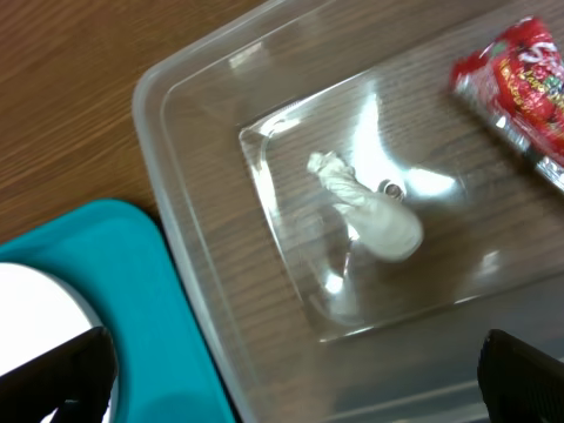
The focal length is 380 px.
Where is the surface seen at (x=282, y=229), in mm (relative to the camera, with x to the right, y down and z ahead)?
(1, 12, 262)

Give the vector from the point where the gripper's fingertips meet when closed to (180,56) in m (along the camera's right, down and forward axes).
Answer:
(-0.048, -0.103, 0.076)

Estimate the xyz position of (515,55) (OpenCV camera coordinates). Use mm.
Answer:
(121, -81, 192)

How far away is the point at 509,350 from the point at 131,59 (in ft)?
0.992

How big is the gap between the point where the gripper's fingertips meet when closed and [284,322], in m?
0.174

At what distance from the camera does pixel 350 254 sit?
0.820ft

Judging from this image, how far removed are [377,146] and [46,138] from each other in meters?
0.263

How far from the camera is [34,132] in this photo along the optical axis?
0.317 meters

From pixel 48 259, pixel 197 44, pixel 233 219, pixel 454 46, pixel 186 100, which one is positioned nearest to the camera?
pixel 197 44

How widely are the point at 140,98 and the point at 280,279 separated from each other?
146mm

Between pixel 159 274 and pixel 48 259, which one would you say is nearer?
pixel 159 274

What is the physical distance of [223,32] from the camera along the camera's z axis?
0.539 ft

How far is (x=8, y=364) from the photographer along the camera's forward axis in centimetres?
32.2

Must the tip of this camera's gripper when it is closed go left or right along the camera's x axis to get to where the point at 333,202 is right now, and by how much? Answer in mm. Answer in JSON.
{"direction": "right", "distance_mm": 31}

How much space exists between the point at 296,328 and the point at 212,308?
0.103m

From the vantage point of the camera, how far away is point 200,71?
0.594 ft

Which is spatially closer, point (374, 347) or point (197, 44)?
point (197, 44)

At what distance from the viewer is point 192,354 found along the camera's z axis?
11.08 inches

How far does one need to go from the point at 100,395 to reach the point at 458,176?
0.215m

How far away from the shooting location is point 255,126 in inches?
10.28

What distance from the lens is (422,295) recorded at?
0.238m

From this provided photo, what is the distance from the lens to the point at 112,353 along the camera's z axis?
0.097 meters

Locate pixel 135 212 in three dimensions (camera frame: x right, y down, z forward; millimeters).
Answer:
(-105, 0, 277)

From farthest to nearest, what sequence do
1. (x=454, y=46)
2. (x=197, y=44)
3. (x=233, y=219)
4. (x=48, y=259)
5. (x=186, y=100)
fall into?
(x=48, y=259), (x=233, y=219), (x=454, y=46), (x=186, y=100), (x=197, y=44)

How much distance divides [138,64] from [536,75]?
26.1 centimetres

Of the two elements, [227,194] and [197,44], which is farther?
[227,194]

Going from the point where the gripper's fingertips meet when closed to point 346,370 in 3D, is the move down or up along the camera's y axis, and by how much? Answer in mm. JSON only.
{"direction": "down", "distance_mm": 72}
